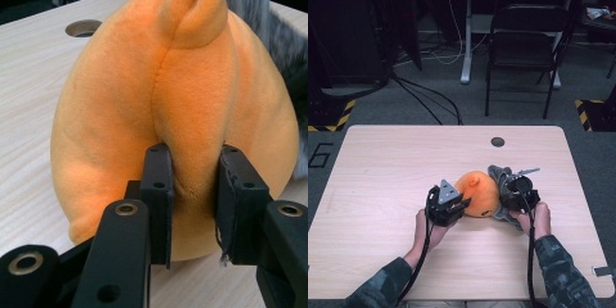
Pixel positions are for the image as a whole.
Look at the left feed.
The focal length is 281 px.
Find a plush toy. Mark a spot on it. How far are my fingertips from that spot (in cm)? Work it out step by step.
Where the fingertips would meet: pixel (191, 171), depth ~ 11.4 cm
Plush toy: pixel (178, 115), depth ~ 9.1 cm
Forward = object depth - fingertip depth = 9.1 - 11.4 = -2.3 cm
Right of the fingertips ~ -0.6 cm
Down from the fingertips ~ -2.0 cm
Straight-line distance = sqrt(forward**2 + right**2 + down**2) = sqrt((-2.3)**2 + (-0.6)**2 + (-2.0)**2) = 3.1 cm
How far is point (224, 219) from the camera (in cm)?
8.6
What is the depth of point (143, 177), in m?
0.08
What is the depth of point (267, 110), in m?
0.11
